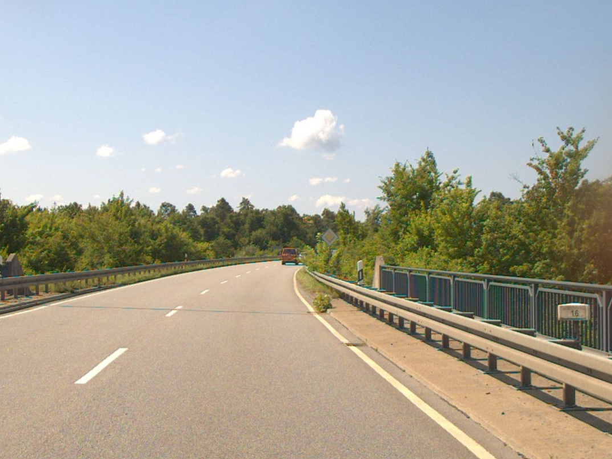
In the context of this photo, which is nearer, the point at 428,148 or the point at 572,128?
the point at 572,128

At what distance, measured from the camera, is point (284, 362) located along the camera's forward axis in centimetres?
1321

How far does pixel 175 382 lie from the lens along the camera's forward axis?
10984mm

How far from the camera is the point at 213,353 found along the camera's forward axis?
14.2 metres

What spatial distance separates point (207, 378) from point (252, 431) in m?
3.42

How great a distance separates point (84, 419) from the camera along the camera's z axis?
27.2 feet

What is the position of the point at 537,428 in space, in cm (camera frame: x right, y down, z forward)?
(197, 163, 799)

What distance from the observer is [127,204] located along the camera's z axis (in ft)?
246

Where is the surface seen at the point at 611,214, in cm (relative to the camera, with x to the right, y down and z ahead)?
(1048, -50, 3254)

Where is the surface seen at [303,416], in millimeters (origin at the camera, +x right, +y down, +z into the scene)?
(-25, 1718, 8840)

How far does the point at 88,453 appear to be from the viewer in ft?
23.0

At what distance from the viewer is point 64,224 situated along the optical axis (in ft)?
222

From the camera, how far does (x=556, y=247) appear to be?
31.3m

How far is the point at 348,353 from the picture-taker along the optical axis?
1458 cm

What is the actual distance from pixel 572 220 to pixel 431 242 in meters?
10.8

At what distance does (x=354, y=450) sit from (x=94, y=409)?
9.48ft

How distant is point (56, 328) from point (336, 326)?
595 centimetres

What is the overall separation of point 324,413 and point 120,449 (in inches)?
94.5

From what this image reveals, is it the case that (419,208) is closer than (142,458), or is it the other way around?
(142,458)

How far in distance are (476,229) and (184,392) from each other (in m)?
29.6

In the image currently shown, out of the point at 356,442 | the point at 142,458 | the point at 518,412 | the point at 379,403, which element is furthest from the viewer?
the point at 379,403

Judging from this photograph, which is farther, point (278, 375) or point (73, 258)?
point (73, 258)

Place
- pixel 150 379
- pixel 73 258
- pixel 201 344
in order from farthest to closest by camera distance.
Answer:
pixel 73 258
pixel 201 344
pixel 150 379
